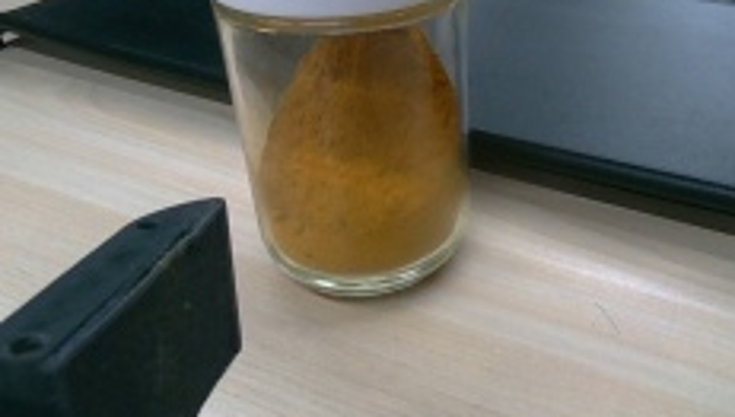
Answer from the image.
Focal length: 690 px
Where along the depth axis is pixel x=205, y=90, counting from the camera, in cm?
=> 38.4 centimeters
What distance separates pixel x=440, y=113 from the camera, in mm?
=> 221 millimeters
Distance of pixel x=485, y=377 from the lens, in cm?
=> 21.4 centimeters
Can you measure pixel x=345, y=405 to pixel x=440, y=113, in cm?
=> 9.4 centimeters
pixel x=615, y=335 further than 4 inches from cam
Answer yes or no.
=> yes
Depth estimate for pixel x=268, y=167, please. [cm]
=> 22.8 centimeters
